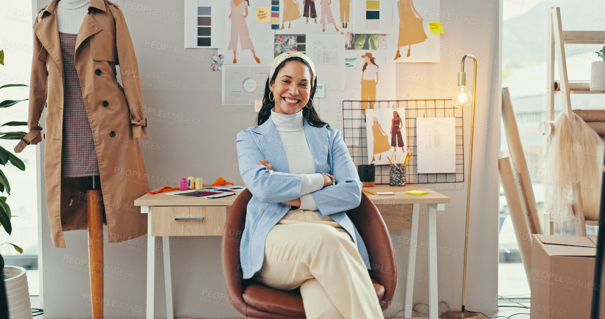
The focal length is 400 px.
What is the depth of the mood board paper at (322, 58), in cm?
227.5
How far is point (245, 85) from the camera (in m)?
2.25
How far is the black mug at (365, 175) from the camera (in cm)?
216.0
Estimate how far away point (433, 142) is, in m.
2.33
